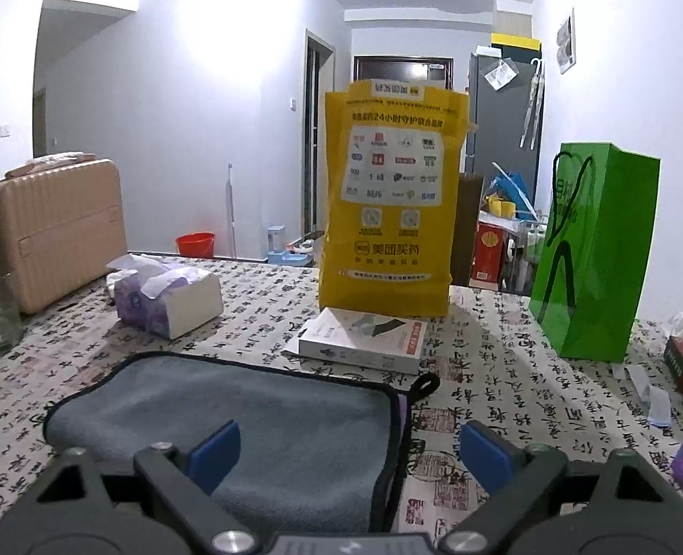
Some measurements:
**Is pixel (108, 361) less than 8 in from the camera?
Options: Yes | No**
No

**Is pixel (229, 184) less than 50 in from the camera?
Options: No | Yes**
No

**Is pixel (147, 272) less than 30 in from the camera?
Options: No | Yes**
Yes

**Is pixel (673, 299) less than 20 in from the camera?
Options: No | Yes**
No

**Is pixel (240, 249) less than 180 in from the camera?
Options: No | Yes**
Yes

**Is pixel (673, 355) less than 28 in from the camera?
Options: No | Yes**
Yes

